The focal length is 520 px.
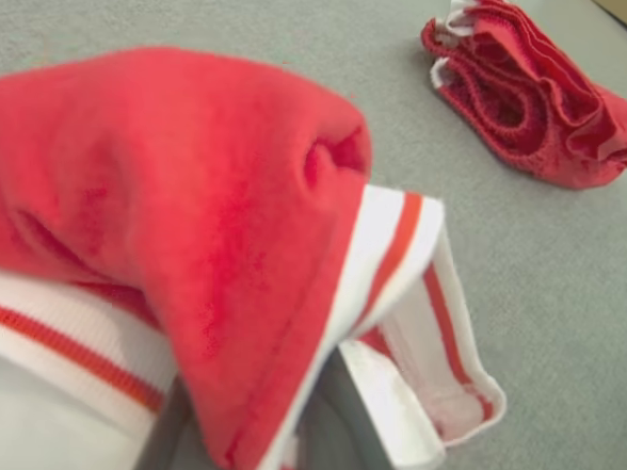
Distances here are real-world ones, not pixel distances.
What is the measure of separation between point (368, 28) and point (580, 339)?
0.244 m

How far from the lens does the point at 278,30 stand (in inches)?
12.75

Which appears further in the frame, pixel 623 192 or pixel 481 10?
pixel 623 192

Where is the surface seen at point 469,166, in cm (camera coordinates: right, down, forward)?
(9.1, -4.0, 32.4)

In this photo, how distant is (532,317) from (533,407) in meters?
0.050

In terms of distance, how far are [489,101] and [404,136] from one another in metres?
0.073

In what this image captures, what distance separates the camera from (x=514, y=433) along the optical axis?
0.221 metres

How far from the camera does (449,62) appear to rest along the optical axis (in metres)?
0.347

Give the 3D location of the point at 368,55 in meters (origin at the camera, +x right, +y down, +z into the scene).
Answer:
(0.035, -0.117, 0.353)

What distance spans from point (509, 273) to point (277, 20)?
8.02 inches

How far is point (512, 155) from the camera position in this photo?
0.336 meters

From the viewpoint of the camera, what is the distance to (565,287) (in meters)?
0.300

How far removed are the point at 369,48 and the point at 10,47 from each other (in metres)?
0.226

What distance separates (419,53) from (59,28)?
0.811 ft

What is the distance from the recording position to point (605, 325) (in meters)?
0.300

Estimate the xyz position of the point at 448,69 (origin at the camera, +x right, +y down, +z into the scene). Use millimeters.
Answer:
(86, -107, 354)

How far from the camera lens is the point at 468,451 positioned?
203 mm

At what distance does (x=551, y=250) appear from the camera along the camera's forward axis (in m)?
0.314

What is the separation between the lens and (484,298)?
0.259m
